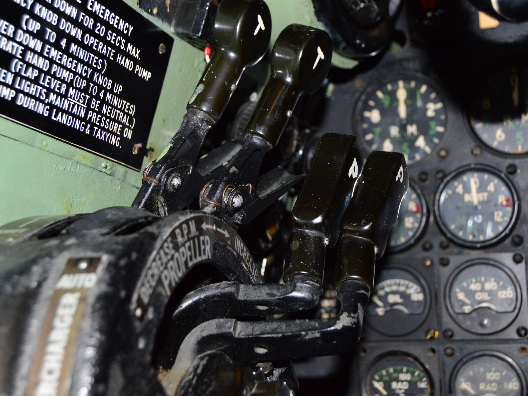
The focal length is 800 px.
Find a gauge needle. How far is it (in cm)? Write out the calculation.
Location: (401, 100)
Endpoints: (400, 79), (402, 119)
Size in pixels = sqrt((402 - 400)^2 + (119 - 79)^2) = 40 px
Actual size ≈ 3.7 cm
Depth = focal length * actual size / size in pixels = 800 * 3.7 / 40 = 74.0 cm
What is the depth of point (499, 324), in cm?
66.3
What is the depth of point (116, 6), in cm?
43.9
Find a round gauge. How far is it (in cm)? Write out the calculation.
Location: (402, 116)
Endpoints: (356, 113), (444, 121)
Size in pixels = sqrt((444 - 356)^2 + (121 - 113)^2) = 88 px
Actual size ≈ 8.3 cm
Depth = focal length * actual size / size in pixels = 800 * 8.3 / 88 = 75.5 cm
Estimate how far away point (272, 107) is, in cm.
42.2
